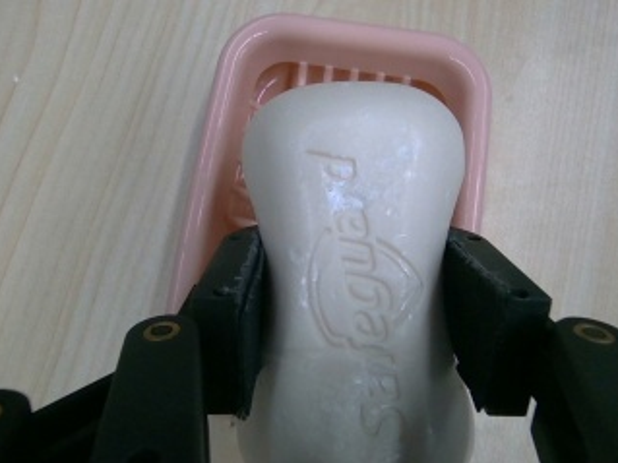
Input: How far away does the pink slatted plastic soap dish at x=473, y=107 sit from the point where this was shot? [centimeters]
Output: 12.5 centimeters.
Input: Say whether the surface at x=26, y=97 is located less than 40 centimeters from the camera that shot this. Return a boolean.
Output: True
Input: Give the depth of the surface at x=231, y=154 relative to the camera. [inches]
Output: 5.2 inches.
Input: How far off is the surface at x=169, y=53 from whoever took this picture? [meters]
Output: 0.164 meters.
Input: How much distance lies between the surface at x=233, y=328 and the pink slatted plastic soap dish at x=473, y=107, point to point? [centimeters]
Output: 9.9 centimeters.
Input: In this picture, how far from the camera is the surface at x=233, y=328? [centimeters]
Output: 6.8 centimeters.
